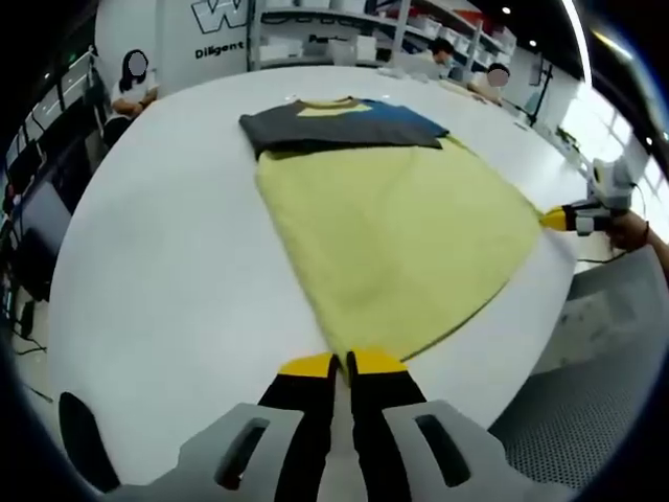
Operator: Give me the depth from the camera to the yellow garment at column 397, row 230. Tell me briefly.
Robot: Roughly 18.2 centimetres.
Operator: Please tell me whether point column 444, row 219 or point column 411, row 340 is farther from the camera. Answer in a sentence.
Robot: Point column 444, row 219 is farther.
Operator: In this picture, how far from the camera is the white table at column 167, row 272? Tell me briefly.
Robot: Estimated at 13.7 centimetres.
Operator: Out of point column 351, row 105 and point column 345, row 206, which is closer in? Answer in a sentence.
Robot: Point column 345, row 206 is closer.
